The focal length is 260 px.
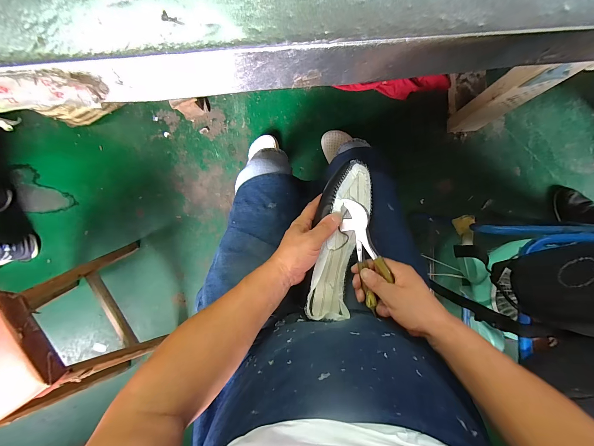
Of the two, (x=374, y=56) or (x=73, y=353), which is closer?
(x=374, y=56)

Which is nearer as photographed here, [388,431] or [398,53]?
[388,431]

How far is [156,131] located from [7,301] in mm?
734

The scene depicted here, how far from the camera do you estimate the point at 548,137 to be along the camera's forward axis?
0.916 metres

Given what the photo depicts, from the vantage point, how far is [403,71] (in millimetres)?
304

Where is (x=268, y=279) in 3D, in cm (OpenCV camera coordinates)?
(-3.8, 7.6, 35.0)

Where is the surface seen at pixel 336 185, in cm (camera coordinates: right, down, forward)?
(6.0, -5.6, 39.6)

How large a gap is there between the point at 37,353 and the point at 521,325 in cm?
91.4

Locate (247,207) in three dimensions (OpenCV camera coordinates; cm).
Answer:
(-8.6, -2.7, 45.5)

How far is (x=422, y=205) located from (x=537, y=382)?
72.7cm

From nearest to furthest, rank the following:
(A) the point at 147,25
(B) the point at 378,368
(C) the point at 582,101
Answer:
(B) the point at 378,368
(A) the point at 147,25
(C) the point at 582,101

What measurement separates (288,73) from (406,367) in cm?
36.0

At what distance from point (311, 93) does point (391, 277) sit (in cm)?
82.4

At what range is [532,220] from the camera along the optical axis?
90.2cm

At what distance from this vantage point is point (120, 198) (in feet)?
3.356

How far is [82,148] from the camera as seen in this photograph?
1.072 metres

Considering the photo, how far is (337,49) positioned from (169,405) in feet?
1.368

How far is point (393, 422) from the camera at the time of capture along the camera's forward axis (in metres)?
0.232

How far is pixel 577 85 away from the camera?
90.8 cm

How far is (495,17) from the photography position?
0.270 m

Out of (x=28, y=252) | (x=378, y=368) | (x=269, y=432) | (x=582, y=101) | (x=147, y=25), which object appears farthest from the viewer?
(x=28, y=252)

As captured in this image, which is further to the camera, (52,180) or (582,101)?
(52,180)

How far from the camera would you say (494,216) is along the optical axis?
922 mm
